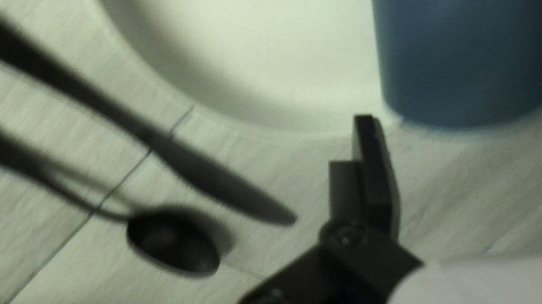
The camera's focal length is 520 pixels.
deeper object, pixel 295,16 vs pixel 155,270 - Pixel 155,270.
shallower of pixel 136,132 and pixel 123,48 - Pixel 123,48.
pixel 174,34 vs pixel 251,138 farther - Pixel 251,138.
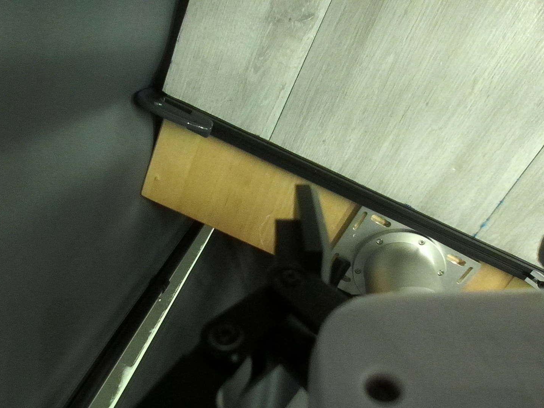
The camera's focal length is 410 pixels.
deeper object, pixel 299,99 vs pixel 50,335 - Pixel 299,99.
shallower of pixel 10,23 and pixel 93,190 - Pixel 10,23.
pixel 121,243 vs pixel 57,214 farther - Pixel 121,243.
